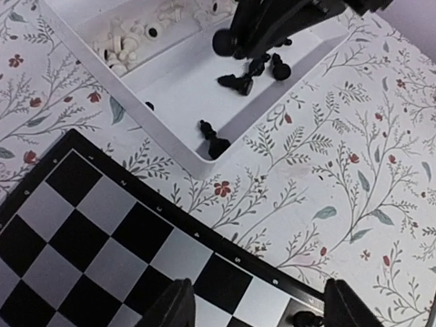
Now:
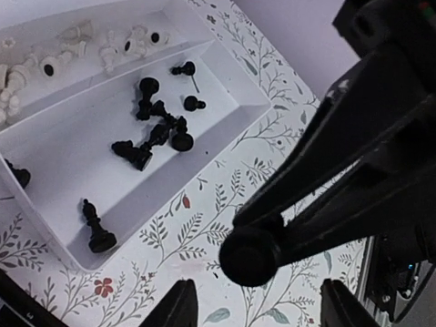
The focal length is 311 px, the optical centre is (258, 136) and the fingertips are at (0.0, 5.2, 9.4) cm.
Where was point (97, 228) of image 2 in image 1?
[214, 139]
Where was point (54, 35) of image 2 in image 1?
[151, 9]
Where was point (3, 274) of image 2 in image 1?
[137, 180]
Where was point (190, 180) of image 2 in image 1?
[289, 101]
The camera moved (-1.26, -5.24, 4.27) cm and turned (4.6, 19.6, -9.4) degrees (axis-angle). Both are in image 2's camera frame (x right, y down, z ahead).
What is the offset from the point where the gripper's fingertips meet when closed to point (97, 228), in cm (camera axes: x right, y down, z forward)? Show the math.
Same point in image 1: (214, 139)
Lens distortion: too large to triangulate
Depth ≈ 18.1 cm
Right of the camera ≈ -10.6 cm
Down from the camera ≈ 6.1 cm
From the fingertips = (right, down, depth) - fingertips = (-10.6, 6.1, 18.1) - (0.0, 5.2, 9.4) = (-10.6, 0.9, 8.7) cm
Would the fingertips close on that exact spot? no
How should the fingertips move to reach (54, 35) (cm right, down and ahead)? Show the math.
Same point in image 1: (151, 9)
Lens distortion: large, but it mostly cancels out here
Corrected for the turn = (151, 9) rotated by (-4.6, -19.6, 9.4) degrees = (44, -11)
Parallax in y = -11 - 35 = -46 px
Pixels from centre = -11 - 136 = -147 px
Depth = (focal length * move down - pixels from centre * move ahead) / parallax = (311 * (-5.24) - (-147) * 4.27) / (-46) = (-1629.64 - (-627.69)) / (-46) = -1001.95 / (-46) = 21.8 cm
Right of the camera ≈ -17.6 cm
Down from the camera ≈ -8.7 cm
From the fingertips = (right, down, depth) - fingertips = (-17.6, -8.7, 21.8) - (0.0, 5.2, 9.4) = (-17.6, -13.9, 12.4) cm
Would the fingertips close on that exact spot? no
